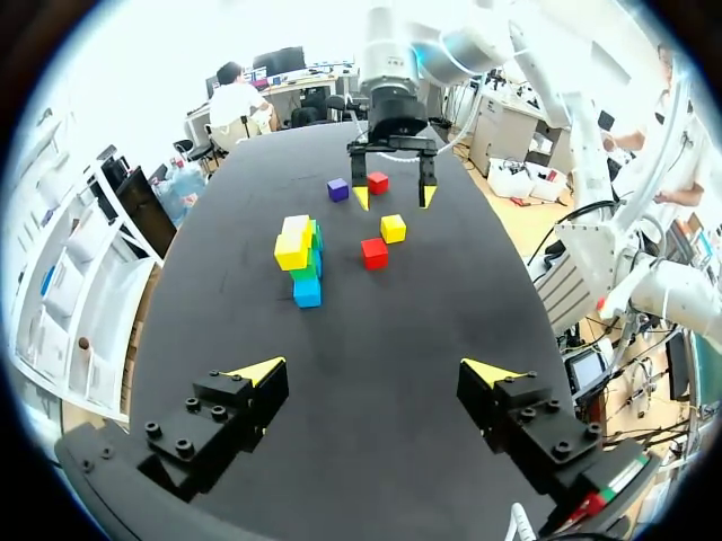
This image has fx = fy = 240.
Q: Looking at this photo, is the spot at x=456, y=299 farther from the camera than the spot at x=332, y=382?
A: Yes
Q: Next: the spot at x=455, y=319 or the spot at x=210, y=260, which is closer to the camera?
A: Should be the spot at x=455, y=319.
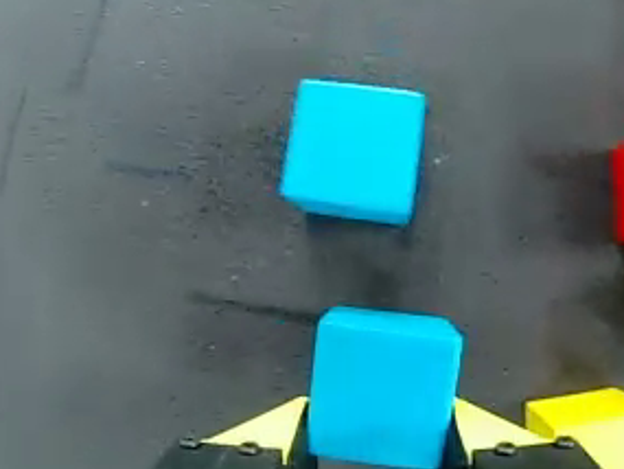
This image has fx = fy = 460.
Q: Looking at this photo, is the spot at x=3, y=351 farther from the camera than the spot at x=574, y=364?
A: Yes
